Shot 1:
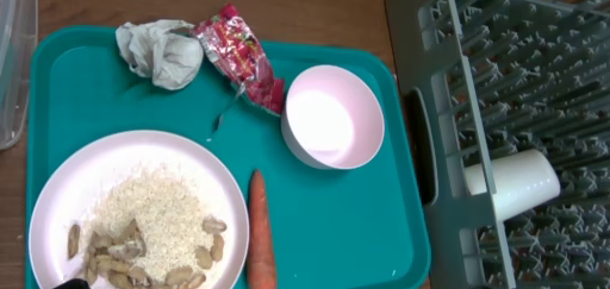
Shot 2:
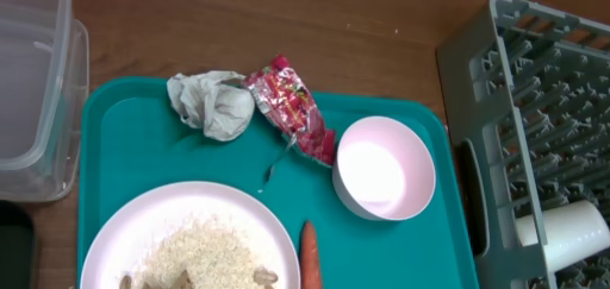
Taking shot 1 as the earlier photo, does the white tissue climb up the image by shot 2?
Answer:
no
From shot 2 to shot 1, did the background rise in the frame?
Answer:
yes
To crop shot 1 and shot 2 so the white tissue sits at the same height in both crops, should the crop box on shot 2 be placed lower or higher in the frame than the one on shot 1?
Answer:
lower
